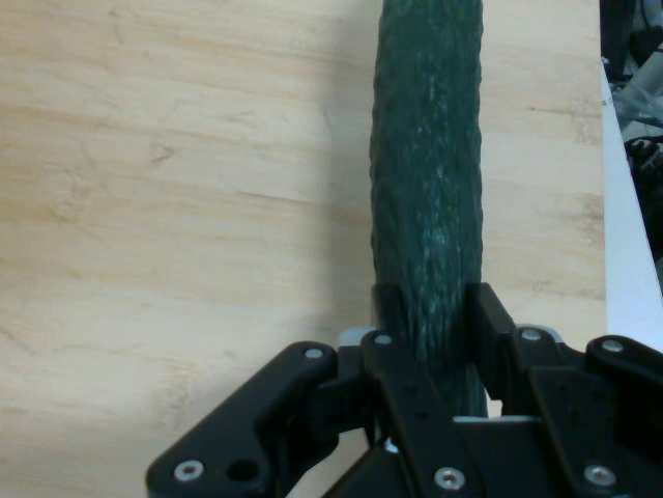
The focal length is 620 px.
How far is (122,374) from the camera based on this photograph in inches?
9.19

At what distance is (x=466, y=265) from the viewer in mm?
193

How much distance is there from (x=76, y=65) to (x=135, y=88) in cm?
2.9

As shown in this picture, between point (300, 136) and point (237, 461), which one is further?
point (300, 136)

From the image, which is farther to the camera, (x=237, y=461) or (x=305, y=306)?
(x=305, y=306)

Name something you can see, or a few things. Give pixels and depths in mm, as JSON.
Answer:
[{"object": "board", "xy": [176, 208], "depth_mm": 262}, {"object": "cucumber", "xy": [427, 208], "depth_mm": 193}]

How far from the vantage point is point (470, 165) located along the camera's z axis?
0.202 metres

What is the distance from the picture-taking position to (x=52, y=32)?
28.7 cm

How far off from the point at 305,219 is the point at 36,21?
155mm

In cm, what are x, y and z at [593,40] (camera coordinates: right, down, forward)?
(13.0, -10.3, 31.5)

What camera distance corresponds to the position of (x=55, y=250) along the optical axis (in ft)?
0.823

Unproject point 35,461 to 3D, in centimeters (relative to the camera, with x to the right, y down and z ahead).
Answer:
(-10.3, 7.4, 22.0)

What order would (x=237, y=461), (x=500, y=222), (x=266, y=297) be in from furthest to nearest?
(x=500, y=222) → (x=266, y=297) → (x=237, y=461)

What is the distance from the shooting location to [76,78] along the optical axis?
0.280 meters

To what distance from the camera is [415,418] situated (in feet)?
0.361

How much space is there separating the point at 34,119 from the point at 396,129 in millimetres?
163

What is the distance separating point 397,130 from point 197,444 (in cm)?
12.6

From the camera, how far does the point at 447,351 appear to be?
7.23 inches
